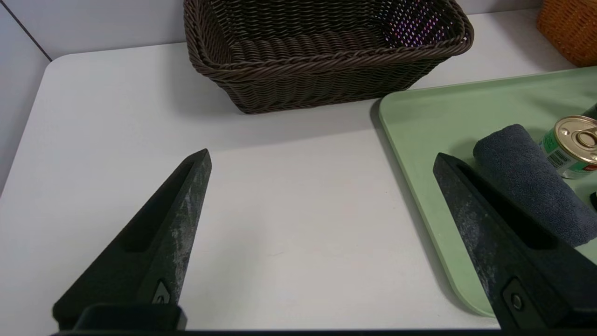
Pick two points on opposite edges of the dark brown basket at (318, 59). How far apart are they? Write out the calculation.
Real size ≈ 26.0 cm
Opposite edges: (189, 56), (449, 56)
Apparent size = 449 − 189 = 260 px
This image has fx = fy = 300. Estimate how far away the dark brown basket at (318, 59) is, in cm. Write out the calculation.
Depth = focal length × real size / apparent size = 300 × 26.0 / 260 = 30.0 cm
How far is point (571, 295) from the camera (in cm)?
6.3
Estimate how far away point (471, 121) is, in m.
0.378
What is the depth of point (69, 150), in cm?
34.6
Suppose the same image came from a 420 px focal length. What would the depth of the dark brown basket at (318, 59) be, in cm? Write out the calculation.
Depth = focal length × real size / apparent size = 420 × 26.0 / 260 = 42.0 cm
